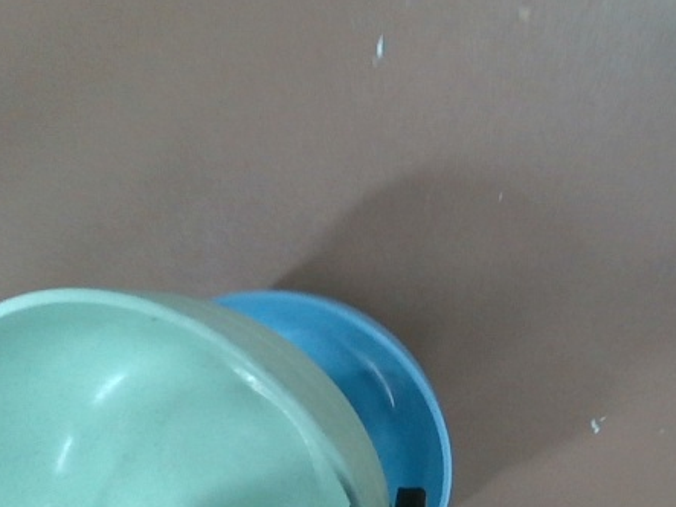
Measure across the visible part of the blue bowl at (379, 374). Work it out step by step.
Physical size ≈ 9.3 cm
Edges: (280, 290), (451, 485)
Apparent size = sqrt((451 - 280)^2 + (485 - 290)^2) = 259 px
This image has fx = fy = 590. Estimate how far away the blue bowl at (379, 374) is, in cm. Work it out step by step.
Distance = focal length * physical size / apparent size = 590 * 9.3 / 259 = 21.2 cm
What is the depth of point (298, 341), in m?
0.222
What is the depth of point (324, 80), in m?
0.237
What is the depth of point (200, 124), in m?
0.246
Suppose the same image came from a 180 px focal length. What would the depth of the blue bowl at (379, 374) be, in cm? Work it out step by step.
Distance = focal length * physical size / apparent size = 180 * 9.3 / 259 = 6.5 cm
